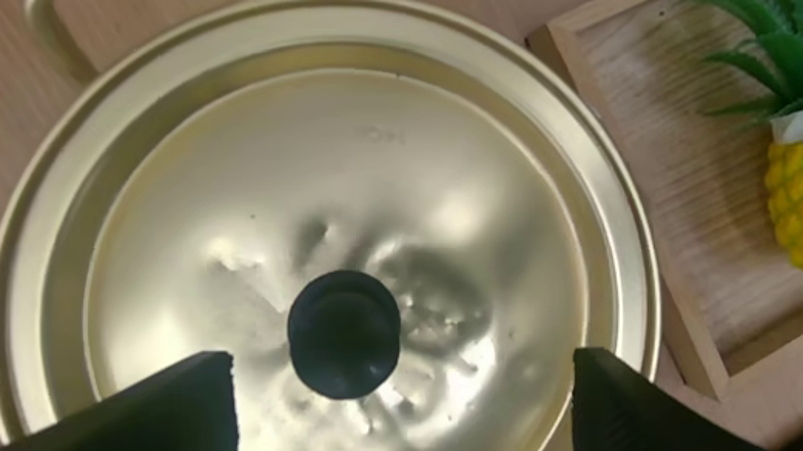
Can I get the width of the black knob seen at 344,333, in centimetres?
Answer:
2.6cm
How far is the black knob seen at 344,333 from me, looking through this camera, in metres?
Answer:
0.133m
